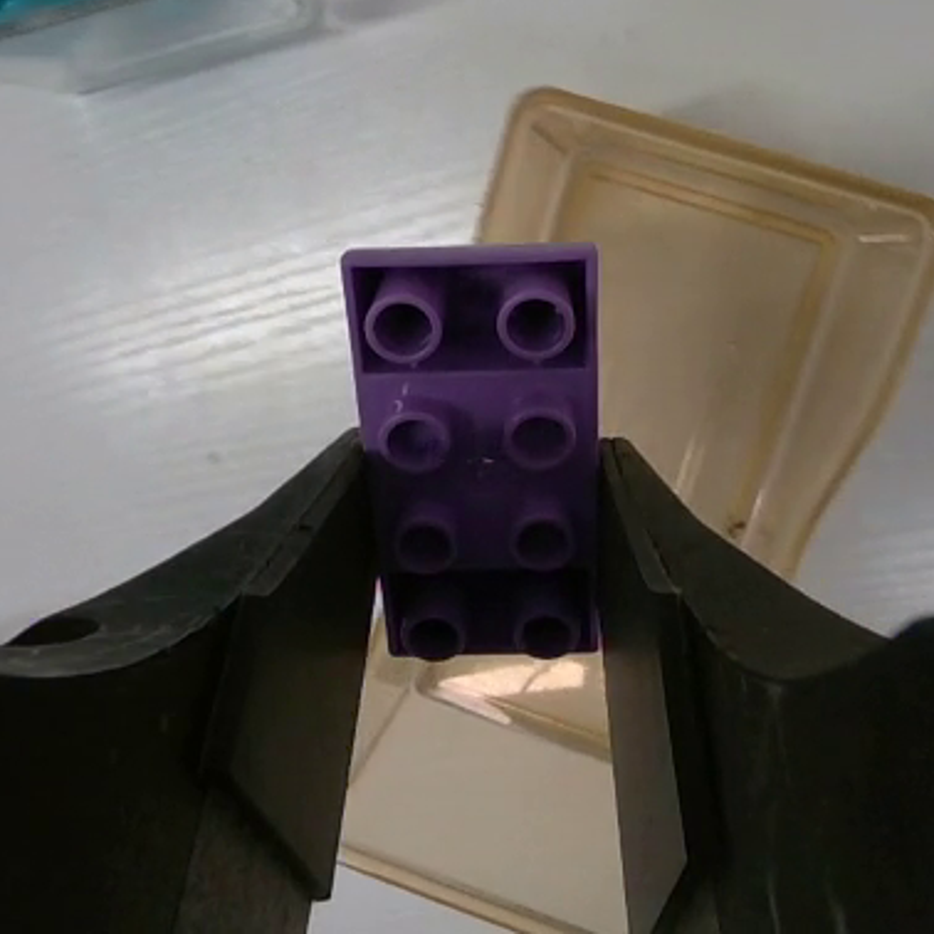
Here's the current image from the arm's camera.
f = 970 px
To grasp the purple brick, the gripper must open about three centimetres.
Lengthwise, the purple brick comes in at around six centimetres.
